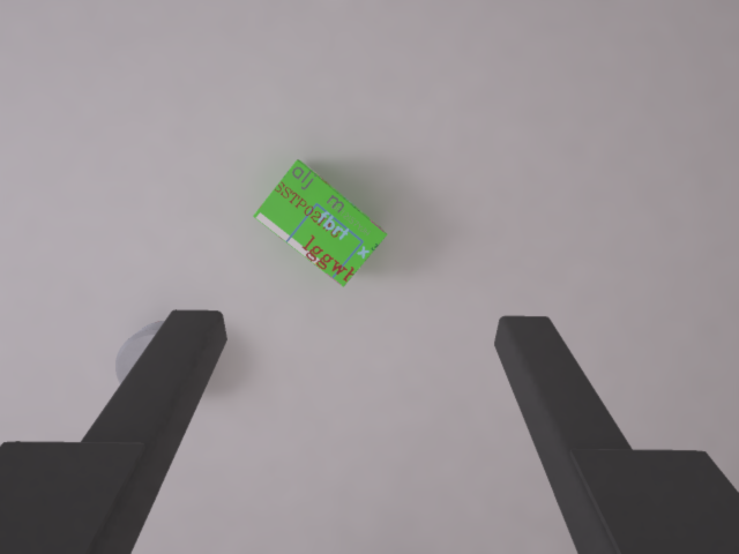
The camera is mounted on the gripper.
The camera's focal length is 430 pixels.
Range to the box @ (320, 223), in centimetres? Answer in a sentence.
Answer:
The box @ (320, 223) sits 38.1 cm from the camera.
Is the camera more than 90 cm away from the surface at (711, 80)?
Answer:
no
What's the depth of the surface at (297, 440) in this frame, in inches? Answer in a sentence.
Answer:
The camera sees the surface at (297, 440) at a depth of 19.2 in.
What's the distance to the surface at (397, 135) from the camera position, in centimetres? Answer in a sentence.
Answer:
The z-distance from the camera to the surface at (397, 135) is 42.3 cm.
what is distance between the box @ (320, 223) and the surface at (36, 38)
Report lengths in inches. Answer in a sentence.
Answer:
Measured point to point, the box @ (320, 223) and the surface at (36, 38) are 11.9 in apart.
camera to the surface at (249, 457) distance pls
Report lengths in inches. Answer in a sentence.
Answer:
The range from the camera to the surface at (249, 457) is 19.3 in.
